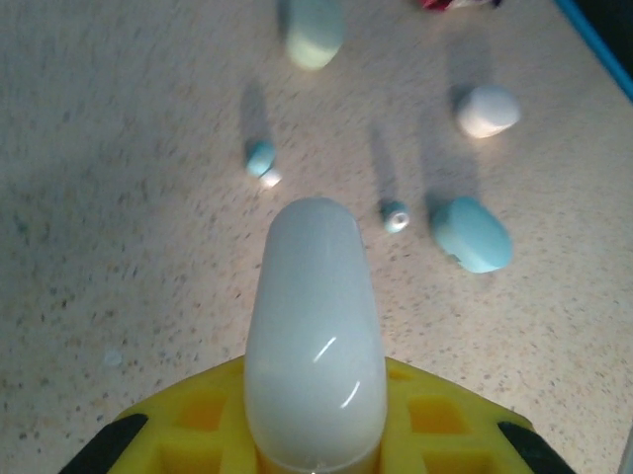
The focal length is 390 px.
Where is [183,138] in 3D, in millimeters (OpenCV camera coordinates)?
(-76, -56, 220)

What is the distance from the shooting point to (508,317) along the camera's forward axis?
11.14 inches

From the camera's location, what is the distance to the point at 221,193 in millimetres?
219

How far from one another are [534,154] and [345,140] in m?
0.213

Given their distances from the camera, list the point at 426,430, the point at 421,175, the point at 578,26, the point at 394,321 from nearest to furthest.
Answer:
the point at 426,430
the point at 394,321
the point at 421,175
the point at 578,26

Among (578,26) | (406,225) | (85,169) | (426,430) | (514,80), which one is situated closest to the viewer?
(426,430)

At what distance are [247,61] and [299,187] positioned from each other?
0.310 ft

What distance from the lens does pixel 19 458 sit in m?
0.148

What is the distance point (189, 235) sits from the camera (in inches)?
8.01

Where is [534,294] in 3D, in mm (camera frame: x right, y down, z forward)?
(173, 46, 303)

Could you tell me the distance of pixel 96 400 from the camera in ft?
0.538

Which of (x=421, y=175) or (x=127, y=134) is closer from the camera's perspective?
(x=127, y=134)

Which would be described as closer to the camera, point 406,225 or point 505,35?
point 406,225

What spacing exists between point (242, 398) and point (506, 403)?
0.252m

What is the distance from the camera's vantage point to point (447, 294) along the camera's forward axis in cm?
26.5

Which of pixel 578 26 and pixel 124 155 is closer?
pixel 124 155

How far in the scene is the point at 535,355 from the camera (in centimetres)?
28.2

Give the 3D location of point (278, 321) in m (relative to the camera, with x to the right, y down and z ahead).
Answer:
(-0.006, 0.014, 0.061)

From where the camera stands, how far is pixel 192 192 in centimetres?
21.2

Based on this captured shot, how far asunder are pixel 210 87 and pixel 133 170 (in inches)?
2.95

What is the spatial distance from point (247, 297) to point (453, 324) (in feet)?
0.466

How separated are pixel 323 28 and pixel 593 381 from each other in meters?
0.336

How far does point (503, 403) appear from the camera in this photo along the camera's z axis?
25.5 centimetres
